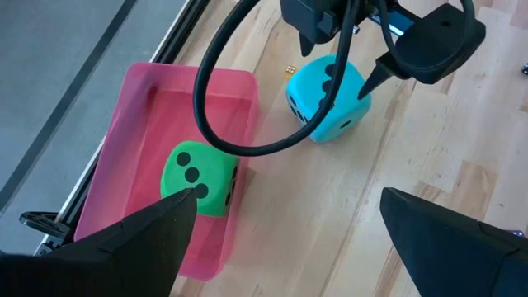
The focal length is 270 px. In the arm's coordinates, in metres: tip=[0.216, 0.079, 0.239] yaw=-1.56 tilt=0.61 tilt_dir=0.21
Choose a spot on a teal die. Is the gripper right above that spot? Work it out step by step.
Teal die: pixel (308, 85)
Where the gripper would land: (301, 212)
Gap right in the picture ≈ 0.016 m
Gap up in the picture ≈ 0.144 m
Picture right, in the arm's axes = (cos(yaw), sin(yaw)) = (cos(-1.56), sin(-1.56)) = (0.011, -1.000)
Picture up, in the arm's axes = (-sin(yaw), cos(yaw)) = (1.000, 0.011)
Move = gap right × picture right + gap up × picture up = 0.016 × (0.011, -1.000) + 0.144 × (1.000, 0.011) = (0.144, -0.014) m
Goal = tip + move = (0.216, 0.079) + (0.144, -0.014) = (0.360, 0.065) m
Distance to move = √(0.144² + (-0.014)²) = 0.145 m
Lined up (within 0.02 m)? 0.145 ≥ 0.02, so no
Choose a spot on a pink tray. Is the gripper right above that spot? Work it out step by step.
Pink tray: pixel (153, 124)
Where the gripper would land: (301, 212)
Gap right in the picture ≈ -0.224 m
Gap up in the picture ≈ 0.136 m
Picture right, in the arm's axes = (cos(yaw), sin(yaw)) = (cos(-1.56), sin(-1.56)) = (0.011, -1.000)
Picture up, in the arm's axes = (-sin(yaw), cos(yaw)) = (1.000, 0.011)
Move = gap right × picture right + gap up × picture up = -0.224 × (0.011, -1.000) + 0.136 × (1.000, 0.011) = (0.134, 0.225) m
Goal = tip + move = (0.216, 0.079) + (0.134, 0.225) = (0.350, 0.304) m
Distance to move = √(0.134² + 0.225²) = 0.262 m
Lined up (within 0.02 m)? 0.262 ≥ 0.02, so no
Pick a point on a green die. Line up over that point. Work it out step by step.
Green die: pixel (200, 167)
Where the gripper would land: (301, 212)
Gap right in the picture ≈ -0.109 m
Gap up in the picture ≈ 0.048 m
Picture right, in the arm's axes = (cos(yaw), sin(yaw)) = (cos(-1.56), sin(-1.56)) = (0.011, -1.000)
Picture up, in the arm's axes = (-sin(yaw), cos(yaw)) = (1.000, 0.011)
Move = gap right × picture right + gap up × picture up = -0.109 × (0.011, -1.000) + 0.048 × (1.000, 0.011) = (0.047, 0.110) m
Goal = tip + move = (0.216, 0.079) + (0.047, 0.110) = (0.263, 0.189) m
Distance to move = √(0.047² + 0.110²) = 0.120 m
Lined up already (within 0.02 m)? 0.120 ≥ 0.02, so no
